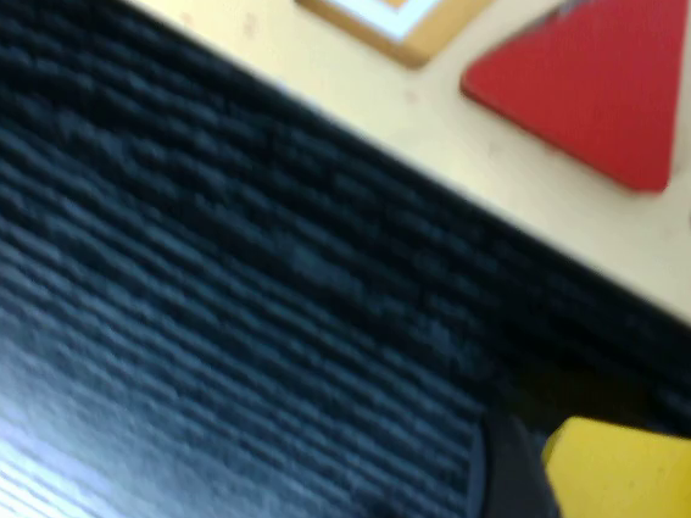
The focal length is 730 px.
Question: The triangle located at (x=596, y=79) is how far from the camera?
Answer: about 12.5cm

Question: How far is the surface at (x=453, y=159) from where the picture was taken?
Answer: about 13.2cm

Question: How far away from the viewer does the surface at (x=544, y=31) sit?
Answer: about 12.4cm

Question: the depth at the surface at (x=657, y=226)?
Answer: about 13.4cm

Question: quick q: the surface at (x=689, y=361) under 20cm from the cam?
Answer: yep

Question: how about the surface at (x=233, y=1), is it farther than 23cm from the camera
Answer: nope

